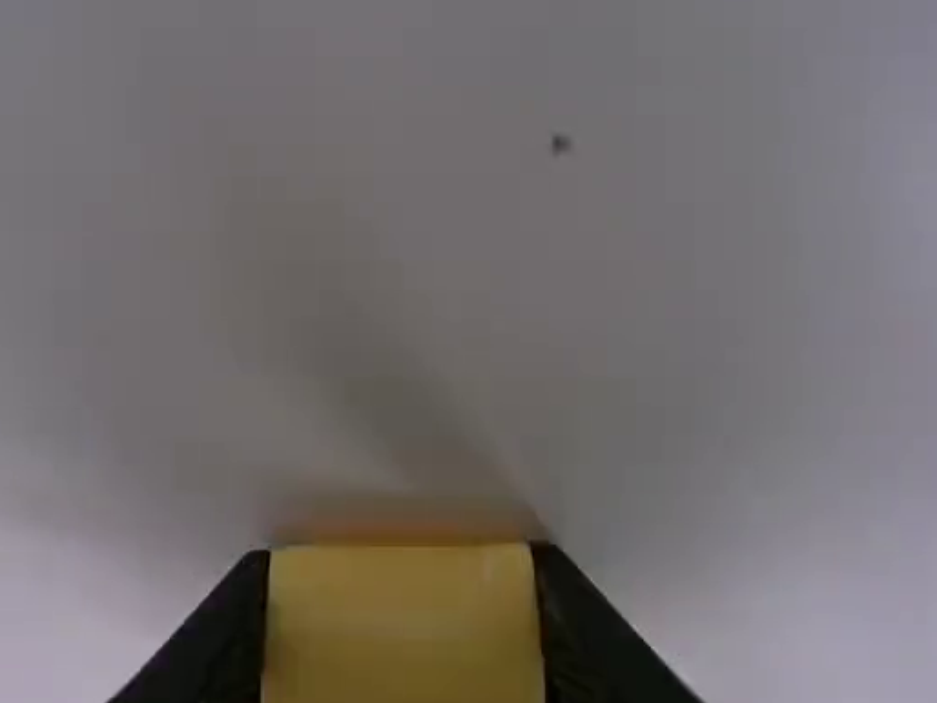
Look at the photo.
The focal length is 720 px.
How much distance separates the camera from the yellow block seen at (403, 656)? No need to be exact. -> Around 8 cm.
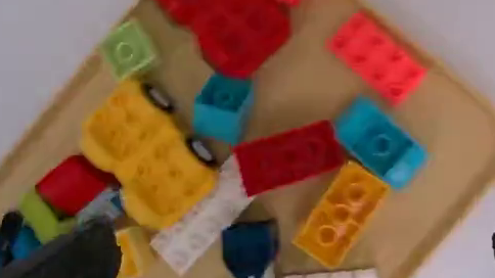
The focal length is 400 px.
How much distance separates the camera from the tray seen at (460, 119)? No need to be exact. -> Around 28 cm.
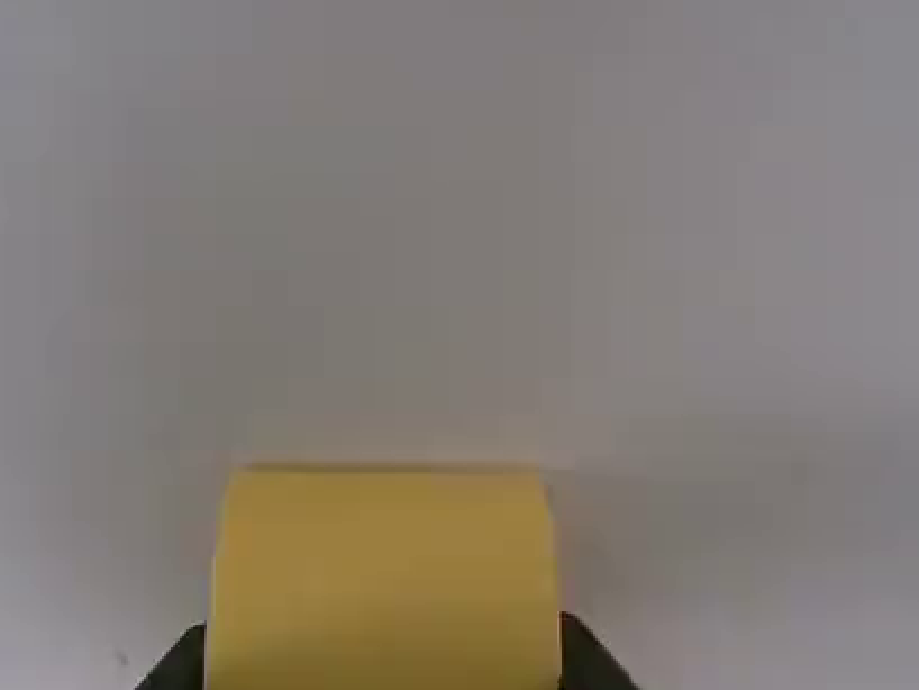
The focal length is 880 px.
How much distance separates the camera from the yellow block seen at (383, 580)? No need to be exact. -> Around 8 cm.
